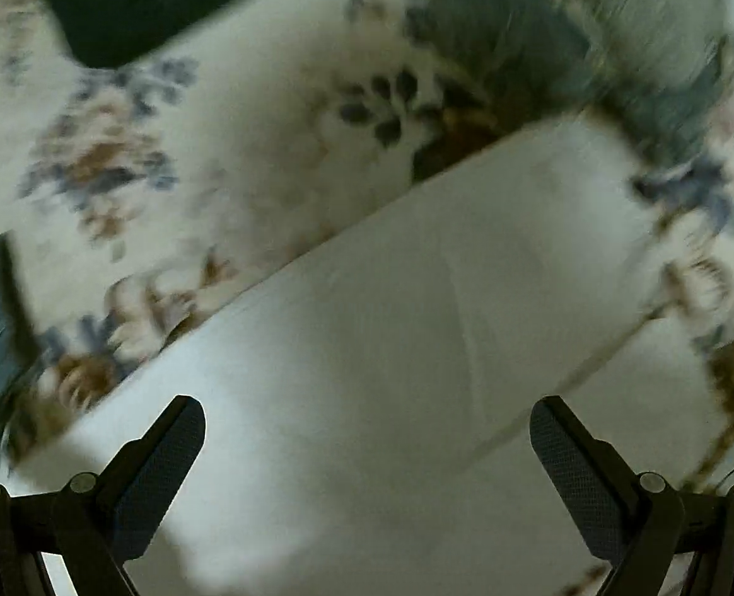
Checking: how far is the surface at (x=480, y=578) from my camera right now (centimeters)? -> 26.2 centimeters
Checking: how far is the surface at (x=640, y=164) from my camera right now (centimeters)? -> 30.6 centimeters
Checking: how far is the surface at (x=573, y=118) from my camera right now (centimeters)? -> 31.1 centimeters
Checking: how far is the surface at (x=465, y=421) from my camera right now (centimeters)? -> 29.0 centimeters
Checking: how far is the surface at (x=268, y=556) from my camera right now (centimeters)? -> 27.9 centimeters
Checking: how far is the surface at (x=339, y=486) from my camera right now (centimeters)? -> 28.7 centimeters
